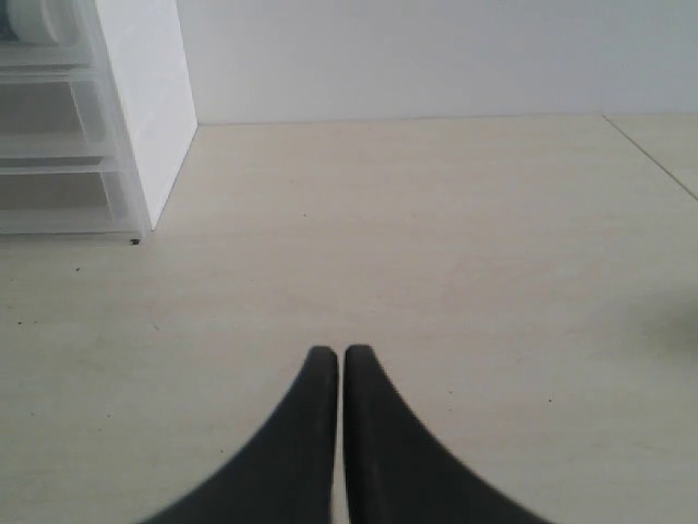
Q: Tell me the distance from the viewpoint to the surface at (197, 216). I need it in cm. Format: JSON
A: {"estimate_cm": 50.2}
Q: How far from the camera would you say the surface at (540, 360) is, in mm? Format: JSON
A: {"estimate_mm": 350}
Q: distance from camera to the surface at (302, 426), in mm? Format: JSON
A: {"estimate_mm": 82}
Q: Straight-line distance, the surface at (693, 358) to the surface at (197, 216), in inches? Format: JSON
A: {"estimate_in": 15.9}
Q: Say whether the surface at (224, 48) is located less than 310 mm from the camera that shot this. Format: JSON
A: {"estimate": false}
